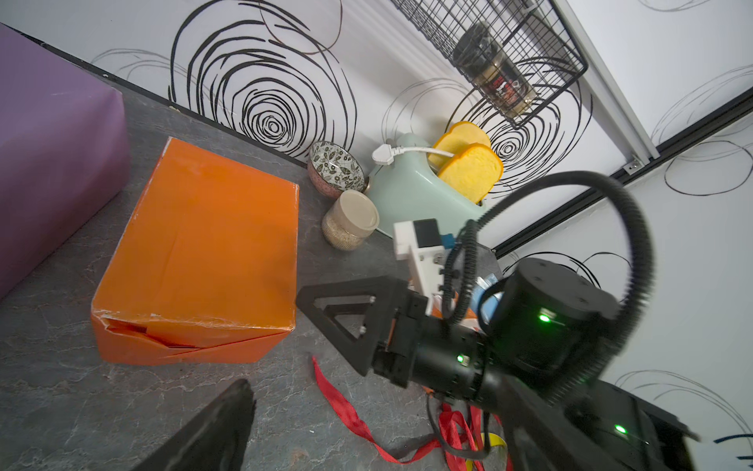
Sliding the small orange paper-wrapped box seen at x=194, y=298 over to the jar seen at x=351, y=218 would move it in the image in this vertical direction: up.
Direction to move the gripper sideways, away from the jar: right.
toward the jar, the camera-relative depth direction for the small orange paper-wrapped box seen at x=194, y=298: farther
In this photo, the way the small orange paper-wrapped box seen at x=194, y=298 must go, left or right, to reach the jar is right.
